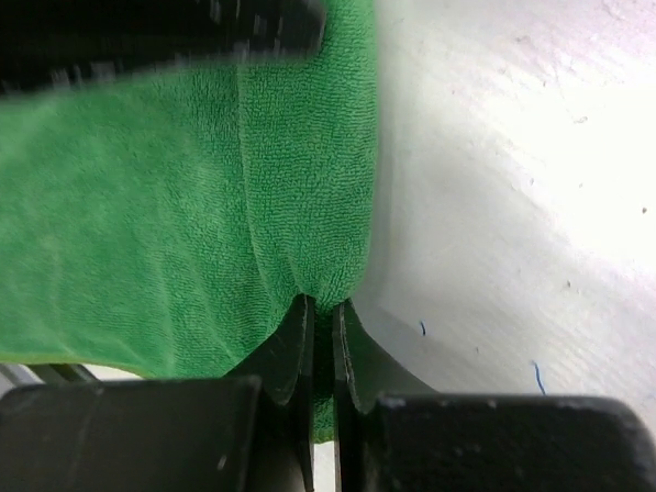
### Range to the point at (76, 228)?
~19.2 cm.

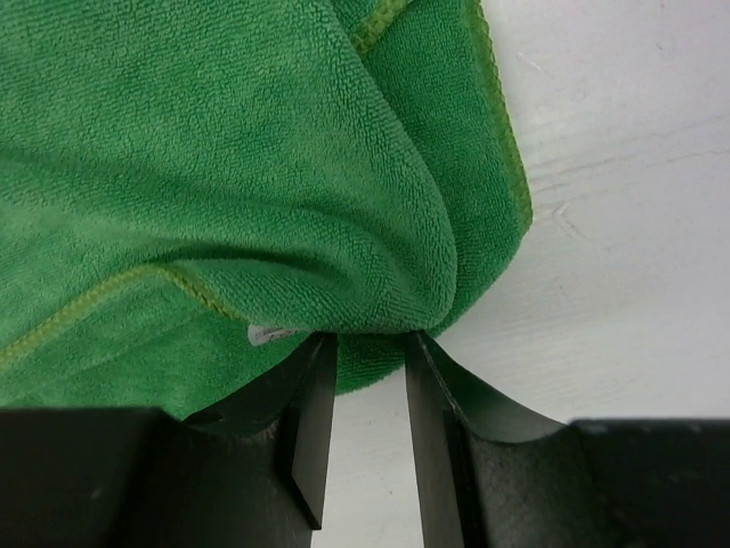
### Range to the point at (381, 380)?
~16.8 cm.

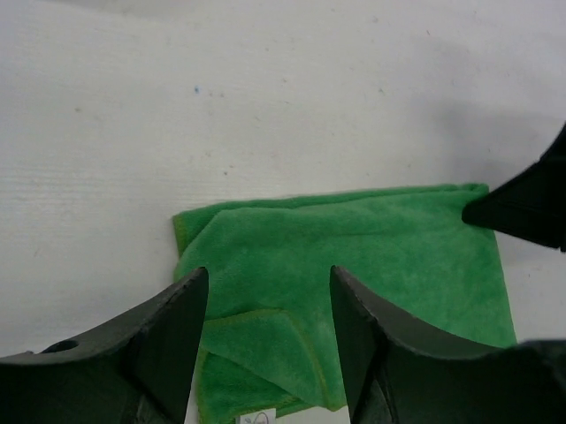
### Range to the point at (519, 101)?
~36.5 cm.

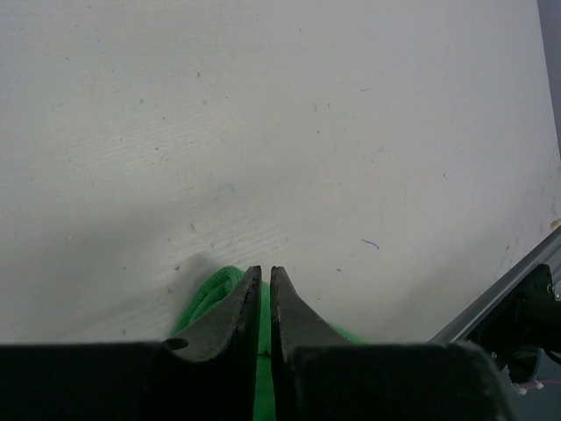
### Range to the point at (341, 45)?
~30.4 cm.

